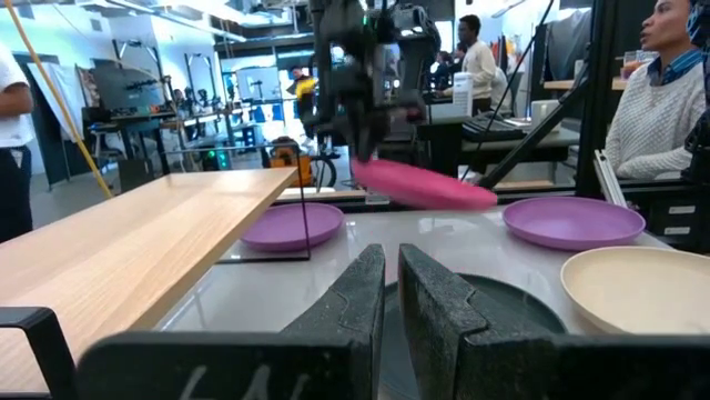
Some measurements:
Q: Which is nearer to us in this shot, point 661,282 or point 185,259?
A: Point 185,259.
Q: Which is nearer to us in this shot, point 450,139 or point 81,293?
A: Point 81,293.
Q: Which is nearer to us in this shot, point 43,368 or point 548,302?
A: Point 43,368.
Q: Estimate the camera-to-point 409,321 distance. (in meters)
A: Point 409,321 sits about 0.089 m away.
